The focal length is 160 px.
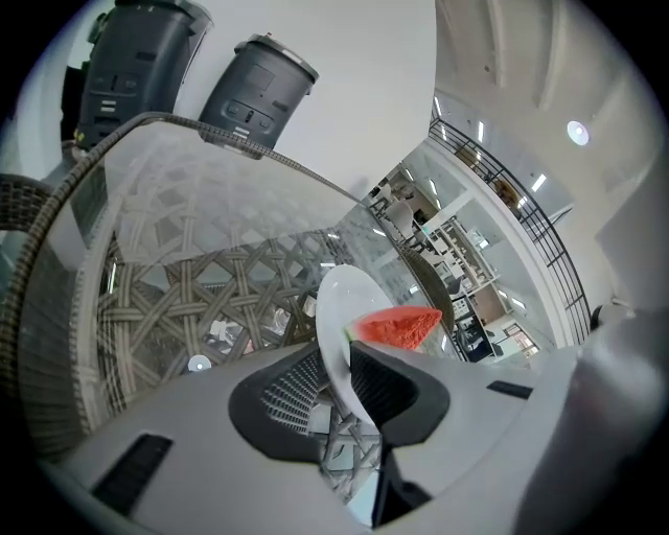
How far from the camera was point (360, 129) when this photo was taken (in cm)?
165.9

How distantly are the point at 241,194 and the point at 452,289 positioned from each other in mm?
2563

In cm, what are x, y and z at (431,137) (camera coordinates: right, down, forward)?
(279.1, -378.2, 342.7)

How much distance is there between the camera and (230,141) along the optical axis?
0.195 m

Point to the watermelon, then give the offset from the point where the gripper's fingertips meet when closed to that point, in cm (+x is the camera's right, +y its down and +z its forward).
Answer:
[397, 326], offset (4.8, 0.2, 2.2)

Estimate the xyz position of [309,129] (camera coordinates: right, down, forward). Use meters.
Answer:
(-0.294, -1.549, 1.434)

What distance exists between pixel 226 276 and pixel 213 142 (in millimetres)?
231

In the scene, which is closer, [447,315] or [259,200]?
[259,200]

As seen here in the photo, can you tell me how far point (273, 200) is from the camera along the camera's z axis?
0.198 metres

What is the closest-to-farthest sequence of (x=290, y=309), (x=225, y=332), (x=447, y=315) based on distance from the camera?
(x=225, y=332) < (x=290, y=309) < (x=447, y=315)

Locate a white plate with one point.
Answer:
(332,297)

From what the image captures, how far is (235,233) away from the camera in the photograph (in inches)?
5.07

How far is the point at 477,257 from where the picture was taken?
3.213 metres

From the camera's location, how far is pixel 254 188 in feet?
0.598

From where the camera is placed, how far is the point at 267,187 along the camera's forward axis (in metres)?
0.203

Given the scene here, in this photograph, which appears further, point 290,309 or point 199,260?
point 290,309

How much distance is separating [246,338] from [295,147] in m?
2.114

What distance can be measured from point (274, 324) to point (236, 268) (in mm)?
53

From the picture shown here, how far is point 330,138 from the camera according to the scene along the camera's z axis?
164.2 centimetres
